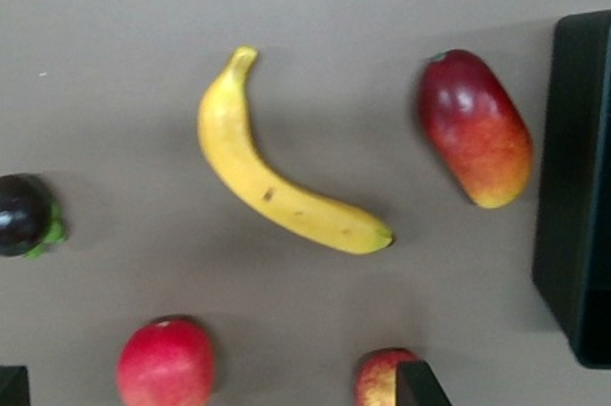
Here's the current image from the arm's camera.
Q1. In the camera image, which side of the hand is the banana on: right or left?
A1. right

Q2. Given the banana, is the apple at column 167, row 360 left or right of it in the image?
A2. left

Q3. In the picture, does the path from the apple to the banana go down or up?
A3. up

